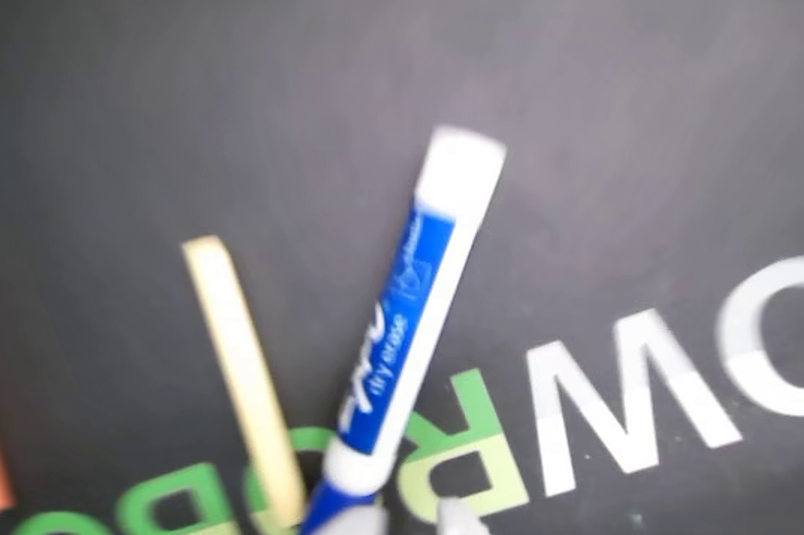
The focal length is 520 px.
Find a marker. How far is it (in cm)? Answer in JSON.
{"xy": [462, 162], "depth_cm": 11.9}
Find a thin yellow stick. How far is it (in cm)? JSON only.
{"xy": [223, 304], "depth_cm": 14.1}
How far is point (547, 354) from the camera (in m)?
0.14
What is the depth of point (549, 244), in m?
0.14
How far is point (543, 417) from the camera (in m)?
0.14
